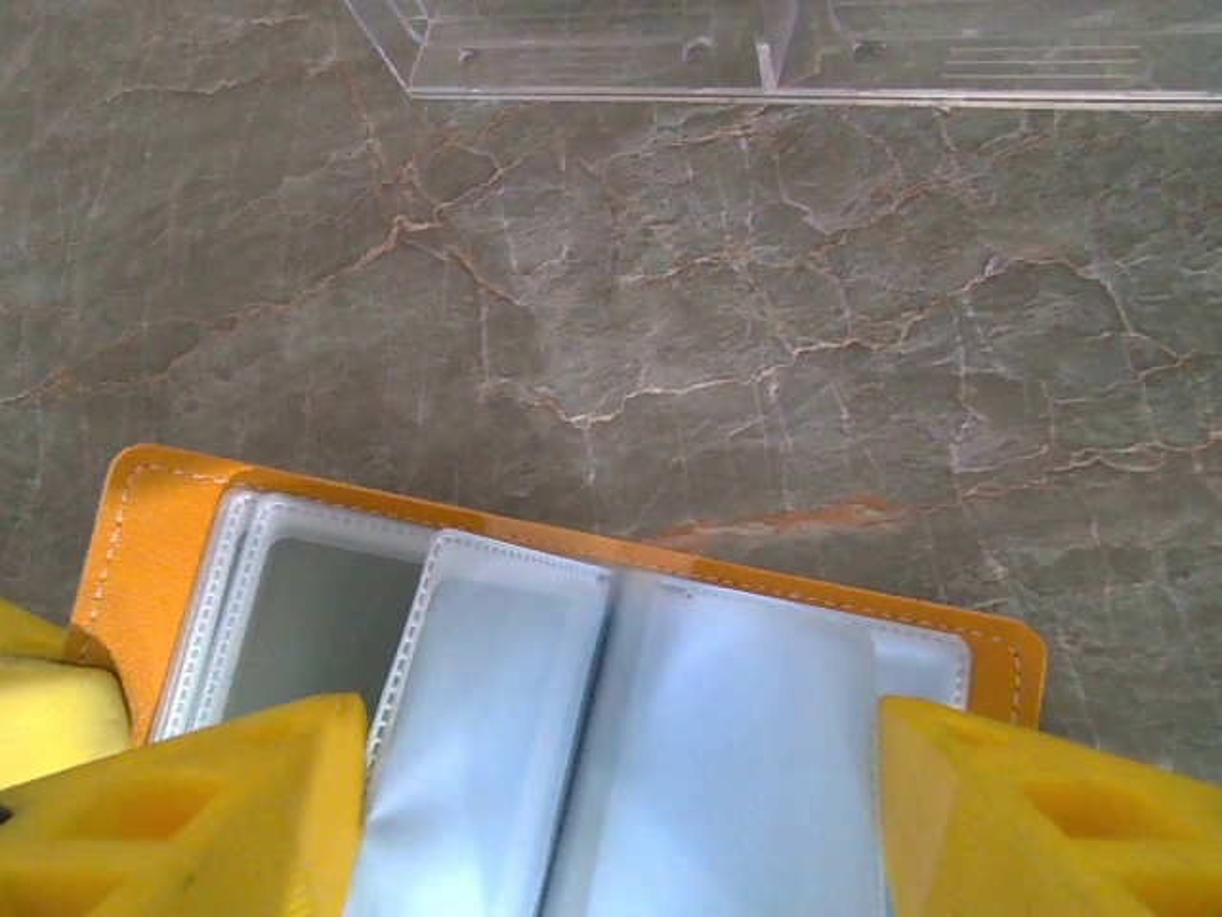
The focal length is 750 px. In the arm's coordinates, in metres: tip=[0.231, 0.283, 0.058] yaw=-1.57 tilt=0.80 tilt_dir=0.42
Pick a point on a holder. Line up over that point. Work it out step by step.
Holder: at (764, 58)
Where the gripper would land: (632, 730)
Error right in the picture: about 0.016 m
Error up in the picture: about 0.132 m
Picture right, in the arm's axes = (cos(yaw), sin(yaw)) = (cos(-1.57), sin(-1.57)) = (0.001, -1.000)
Picture up, in the arm's axes = (-sin(yaw), cos(yaw)) = (1.000, 0.001)
Move = error right * picture right + error up * picture up = 0.016 * (0.001, -1.000) + 0.132 * (1.000, 0.001) = (0.132, -0.016) m
New position = tip + move = (0.231, 0.283) + (0.132, -0.016) = (0.363, 0.267) m
Length of the move = sqrt(0.132^2 + (-0.016)^2) = 0.133 m
Lined up already (within 0.02 m)? 0.133 >= 0.02, so no
